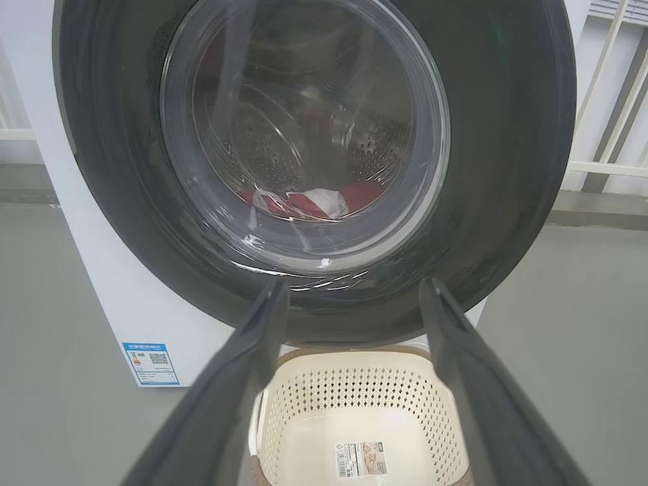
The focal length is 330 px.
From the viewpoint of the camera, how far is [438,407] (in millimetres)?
529

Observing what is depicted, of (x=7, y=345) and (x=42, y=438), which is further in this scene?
(x=7, y=345)

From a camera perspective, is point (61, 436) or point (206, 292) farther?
point (61, 436)

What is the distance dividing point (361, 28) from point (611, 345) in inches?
35.94

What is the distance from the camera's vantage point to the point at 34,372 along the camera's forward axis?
0.687 metres

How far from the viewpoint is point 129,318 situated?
548 mm

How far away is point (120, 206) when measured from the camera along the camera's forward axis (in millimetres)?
405

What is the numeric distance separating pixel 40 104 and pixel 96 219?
145mm

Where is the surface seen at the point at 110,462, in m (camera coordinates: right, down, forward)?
(-0.338, 0.348, 0.548)

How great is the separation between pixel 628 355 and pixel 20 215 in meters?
1.891

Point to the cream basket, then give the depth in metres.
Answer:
(361,411), 0.610 metres

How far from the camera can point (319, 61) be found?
379 millimetres

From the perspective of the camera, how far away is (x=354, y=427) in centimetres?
58.9

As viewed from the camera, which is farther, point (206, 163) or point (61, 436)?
point (61, 436)

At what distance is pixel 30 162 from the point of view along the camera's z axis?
1311 mm

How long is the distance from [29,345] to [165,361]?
38.4 cm

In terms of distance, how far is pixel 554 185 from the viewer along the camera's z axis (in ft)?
0.921

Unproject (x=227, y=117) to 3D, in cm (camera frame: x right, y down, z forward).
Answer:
(-12.2, -16.1, 43.2)
